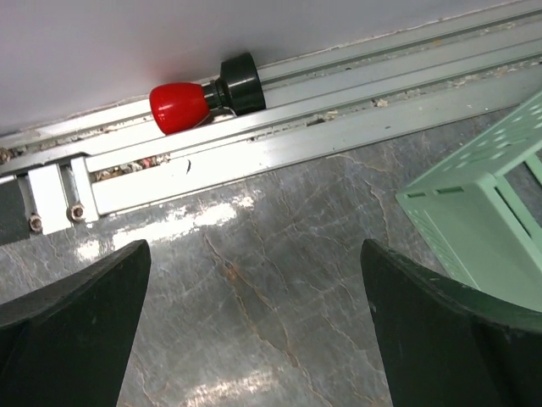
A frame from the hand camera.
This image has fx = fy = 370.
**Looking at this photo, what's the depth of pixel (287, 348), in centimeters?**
roughly 22.4 centimeters

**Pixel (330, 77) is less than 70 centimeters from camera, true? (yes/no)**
yes

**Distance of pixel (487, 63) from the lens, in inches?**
roughly 10.0 inches

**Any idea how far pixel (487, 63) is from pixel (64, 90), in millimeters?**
roughly 284 millimeters

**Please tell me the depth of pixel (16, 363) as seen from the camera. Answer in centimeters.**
roughly 6.6 centimeters

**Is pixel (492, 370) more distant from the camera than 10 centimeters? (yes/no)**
no

